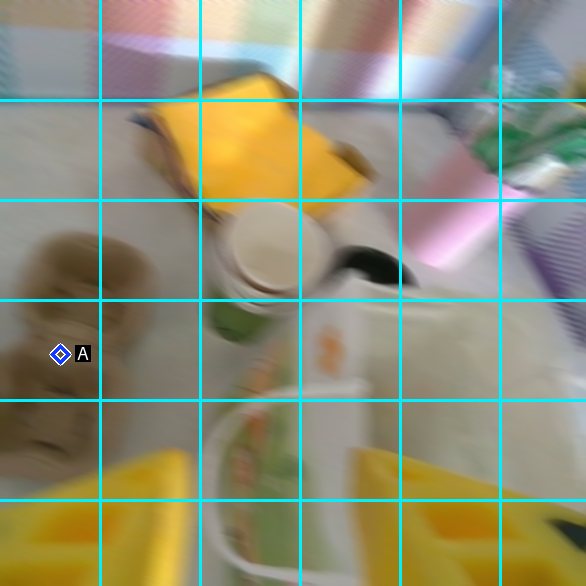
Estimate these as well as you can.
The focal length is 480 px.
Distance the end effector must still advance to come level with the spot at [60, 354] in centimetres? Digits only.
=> 25.5
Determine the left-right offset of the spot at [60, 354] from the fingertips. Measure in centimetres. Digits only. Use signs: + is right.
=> -16.5
